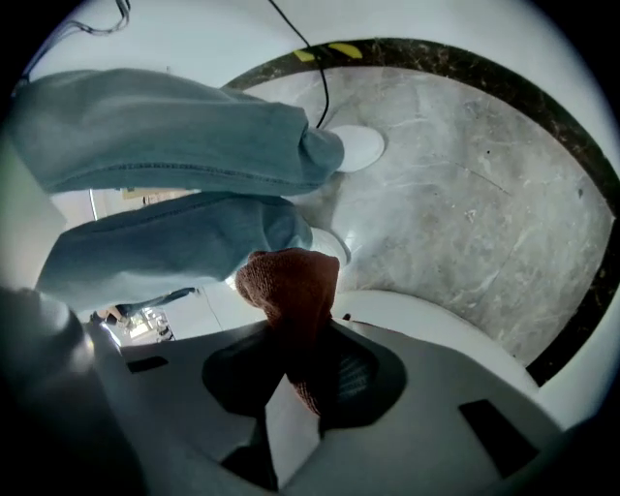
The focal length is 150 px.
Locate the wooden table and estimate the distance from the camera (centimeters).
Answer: There isn't a wooden table in this view.
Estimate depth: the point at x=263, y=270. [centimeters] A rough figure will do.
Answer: 9 centimeters
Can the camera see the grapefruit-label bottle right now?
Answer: no
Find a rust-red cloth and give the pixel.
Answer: x=290, y=286
